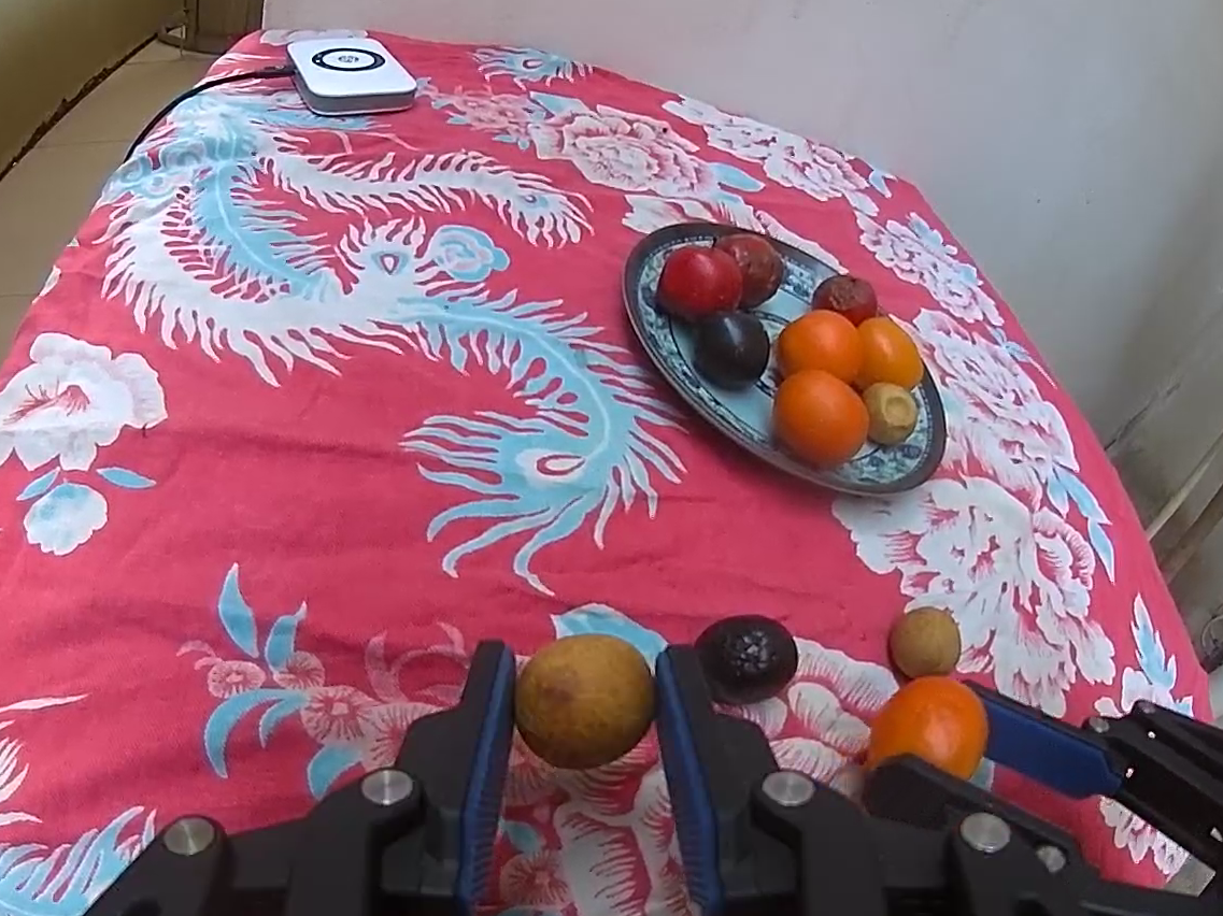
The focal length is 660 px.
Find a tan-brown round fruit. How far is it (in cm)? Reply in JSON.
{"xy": [584, 691], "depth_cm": 10.8}
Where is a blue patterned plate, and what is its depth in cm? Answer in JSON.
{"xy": [740, 415], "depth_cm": 22.3}
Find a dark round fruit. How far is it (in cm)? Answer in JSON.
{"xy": [745, 653], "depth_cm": 15.4}
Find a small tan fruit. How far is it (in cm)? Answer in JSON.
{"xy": [889, 405], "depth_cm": 22.7}
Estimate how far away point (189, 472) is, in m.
0.156
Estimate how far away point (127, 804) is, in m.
0.106
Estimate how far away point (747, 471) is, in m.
0.214
